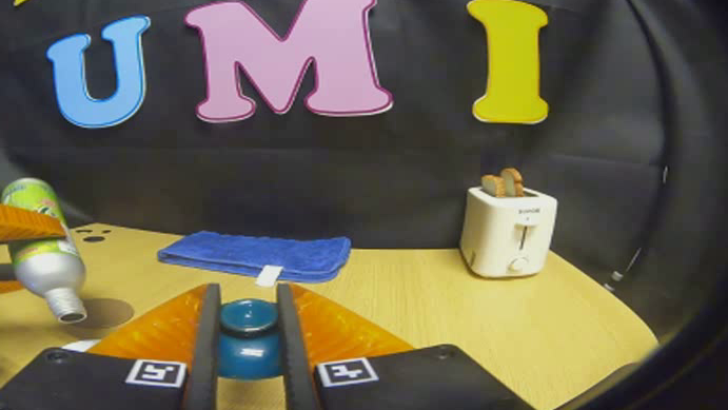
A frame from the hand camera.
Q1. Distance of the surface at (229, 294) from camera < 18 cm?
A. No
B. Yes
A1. A

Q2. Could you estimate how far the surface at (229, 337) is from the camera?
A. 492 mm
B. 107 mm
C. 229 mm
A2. B

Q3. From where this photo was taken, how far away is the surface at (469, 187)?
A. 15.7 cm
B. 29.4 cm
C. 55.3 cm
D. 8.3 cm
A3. C

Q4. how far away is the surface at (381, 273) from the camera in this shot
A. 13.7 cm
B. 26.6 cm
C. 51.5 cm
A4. C

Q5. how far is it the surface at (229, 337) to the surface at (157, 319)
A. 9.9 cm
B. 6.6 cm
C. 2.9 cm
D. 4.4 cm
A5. C

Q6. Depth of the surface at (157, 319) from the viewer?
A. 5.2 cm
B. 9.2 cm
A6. B

